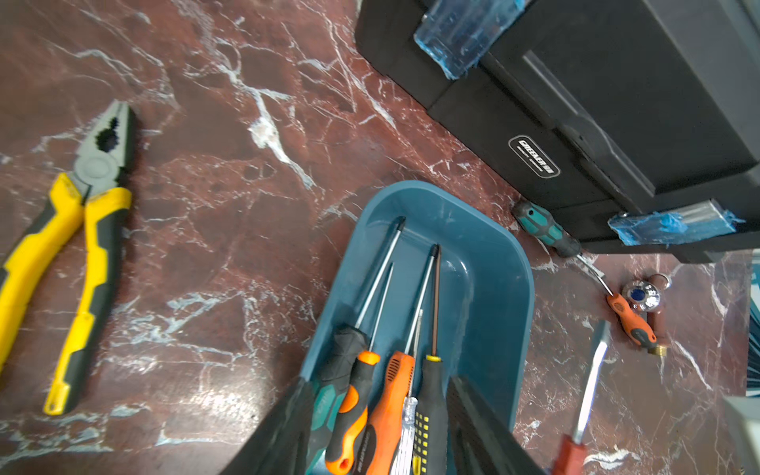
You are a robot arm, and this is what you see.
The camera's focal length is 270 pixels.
Measured from the fingertips, the orange-handled screwdriver seen at (x=341, y=451) is thirteen centimetres away.
Relative to the gripper, the orange handle seen at (x=637, y=327) is on the right.
Measured along the approach axis, the fingertips are short of the orange handle seen at (x=637, y=327) by twenty centimetres.
